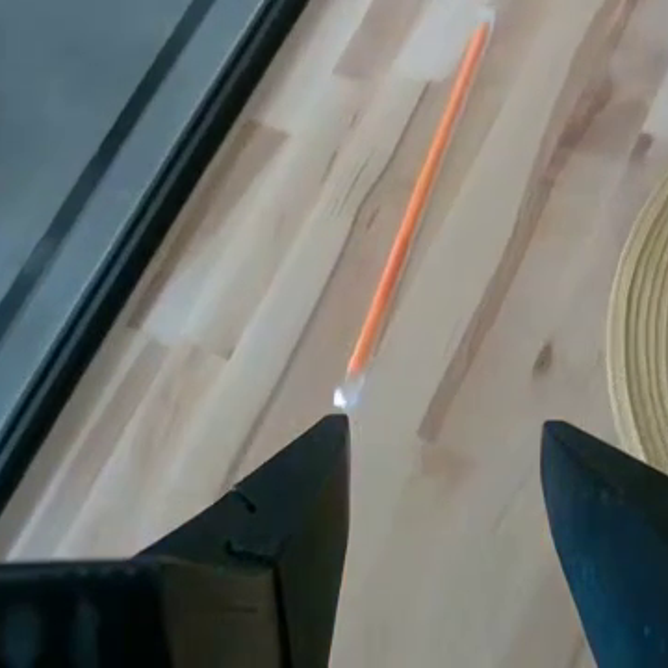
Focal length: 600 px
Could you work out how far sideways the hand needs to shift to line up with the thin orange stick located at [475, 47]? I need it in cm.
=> Right by 4.2 cm.
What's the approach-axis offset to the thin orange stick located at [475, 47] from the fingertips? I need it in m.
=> Around 0.355 m.
